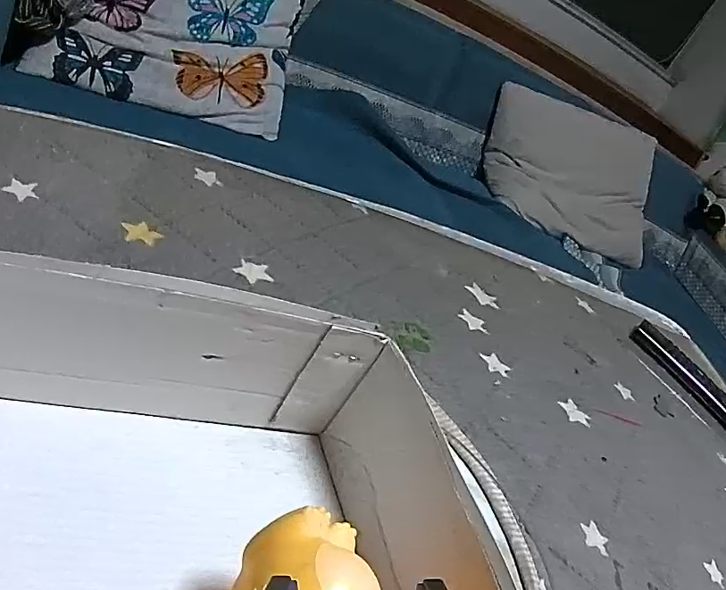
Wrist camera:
Query: How much distance separates the camera from the point at [537, 438]? No need to be exact.
Result: About 16 inches
Query: depth from camera for the point at [424, 379]
No need to be exact.
Result: About 16 inches
Query: what depth is the point at [271, 406] at
No need to be exact.
Result: About 12 inches
Query: What's the spatial distance between the point at [537, 438] and the point at [299, 423]? No need to be exact.
Result: About 7 inches
Query: At what distance from the camera does the point at [692, 325] appear? No need to be exact.
Result: About 75 inches
Query: distance the point at [388, 432] and the point at [424, 379]
No need to be exact.
Result: About 5 inches
Query: What depth would a depth sensor at the camera report for the point at [299, 423]? No need to be exact.
Result: About 12 inches
Query: Checking: how far is the point at [388, 432] from my camera right now? No need to be exact.
Result: About 11 inches
